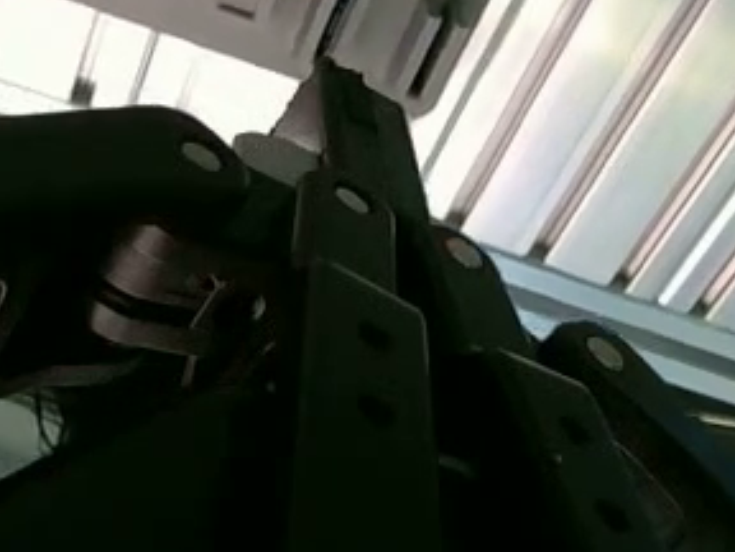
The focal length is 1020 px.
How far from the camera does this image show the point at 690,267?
17.40 inches

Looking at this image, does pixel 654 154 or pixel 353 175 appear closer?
pixel 353 175

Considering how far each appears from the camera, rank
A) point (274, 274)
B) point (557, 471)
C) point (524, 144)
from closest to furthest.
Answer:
1. point (557, 471)
2. point (274, 274)
3. point (524, 144)

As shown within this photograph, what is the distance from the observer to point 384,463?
0.083 meters

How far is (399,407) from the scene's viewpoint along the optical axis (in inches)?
3.57

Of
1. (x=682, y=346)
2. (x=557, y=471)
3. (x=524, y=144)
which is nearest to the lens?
(x=557, y=471)

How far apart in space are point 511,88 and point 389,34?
55mm

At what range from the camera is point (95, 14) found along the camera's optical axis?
0.362 m

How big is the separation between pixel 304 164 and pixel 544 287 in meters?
0.316

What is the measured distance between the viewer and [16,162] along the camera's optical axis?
99 millimetres

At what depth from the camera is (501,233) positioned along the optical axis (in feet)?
1.405

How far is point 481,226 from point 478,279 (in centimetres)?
30.1

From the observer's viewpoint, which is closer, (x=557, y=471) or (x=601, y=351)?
(x=557, y=471)

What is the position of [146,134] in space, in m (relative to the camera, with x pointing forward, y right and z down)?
(0.113, -0.025, -0.016)

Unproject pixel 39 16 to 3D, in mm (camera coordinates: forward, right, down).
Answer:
(362, -122, -96)

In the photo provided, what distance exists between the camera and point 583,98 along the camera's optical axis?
394 millimetres

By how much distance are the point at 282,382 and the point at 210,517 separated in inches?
0.65

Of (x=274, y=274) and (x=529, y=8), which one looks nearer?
(x=274, y=274)

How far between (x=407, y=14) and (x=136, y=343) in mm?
269

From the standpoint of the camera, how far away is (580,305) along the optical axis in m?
0.452

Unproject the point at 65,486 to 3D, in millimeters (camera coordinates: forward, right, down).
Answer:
(75, -23, 16)

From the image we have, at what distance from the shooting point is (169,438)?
0.085m

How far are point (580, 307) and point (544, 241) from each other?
0.038m
